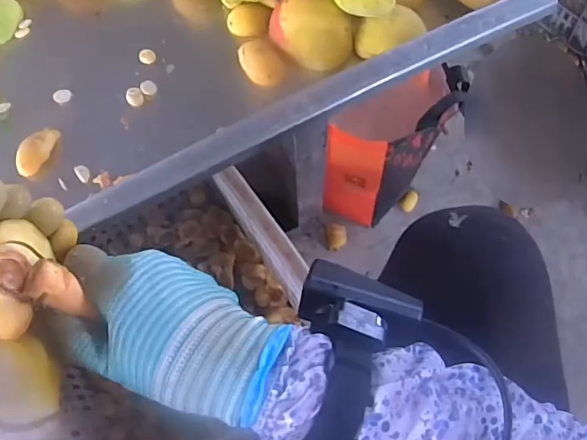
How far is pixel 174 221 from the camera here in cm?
78.5

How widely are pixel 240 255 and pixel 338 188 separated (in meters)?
0.17

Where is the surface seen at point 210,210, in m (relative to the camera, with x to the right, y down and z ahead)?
(-0.126, -0.014, 0.783)

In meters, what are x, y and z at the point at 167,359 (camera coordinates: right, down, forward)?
(-0.062, 0.070, 0.248)

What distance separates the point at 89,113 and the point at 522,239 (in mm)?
348

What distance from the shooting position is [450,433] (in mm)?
244

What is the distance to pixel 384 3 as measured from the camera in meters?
0.36

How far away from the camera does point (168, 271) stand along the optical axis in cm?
27.0

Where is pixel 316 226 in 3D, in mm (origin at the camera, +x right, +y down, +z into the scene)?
(34, 9, 776)

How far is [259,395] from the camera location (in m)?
0.24

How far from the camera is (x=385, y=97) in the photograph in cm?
71.9

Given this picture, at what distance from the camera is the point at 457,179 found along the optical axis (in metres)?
0.82

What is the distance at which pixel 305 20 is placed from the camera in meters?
0.39

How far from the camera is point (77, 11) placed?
44.6 centimetres
